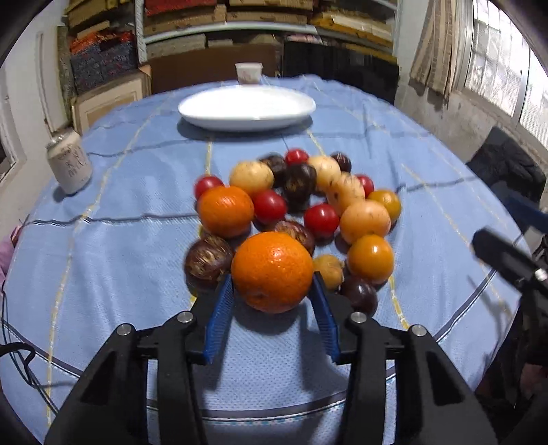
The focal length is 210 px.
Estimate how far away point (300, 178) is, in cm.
18.2
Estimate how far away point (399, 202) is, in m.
0.176
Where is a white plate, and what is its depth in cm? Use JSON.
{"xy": [238, 107], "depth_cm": 38.5}
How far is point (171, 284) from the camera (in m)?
0.144
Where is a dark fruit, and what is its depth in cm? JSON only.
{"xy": [356, 289], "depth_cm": 12.1}
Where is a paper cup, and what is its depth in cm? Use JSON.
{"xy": [250, 73], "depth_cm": 44.6}
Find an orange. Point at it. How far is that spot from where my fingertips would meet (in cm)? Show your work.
Where the fingertips would meet: pixel (270, 280), depth ≈ 13.1 cm
Orange: pixel (273, 268), depth ≈ 9.9 cm
Ahead = object depth − fingertip depth = 9.9 − 13.1 = -3.2 cm
Right of the fingertips ≈ 0.1 cm
Down from the fingertips ≈ -1.5 cm
Straight-line distance = √(ahead² + right² + down²) = √((-3.2)² + 0.1² + (-1.5)²) = 3.5 cm
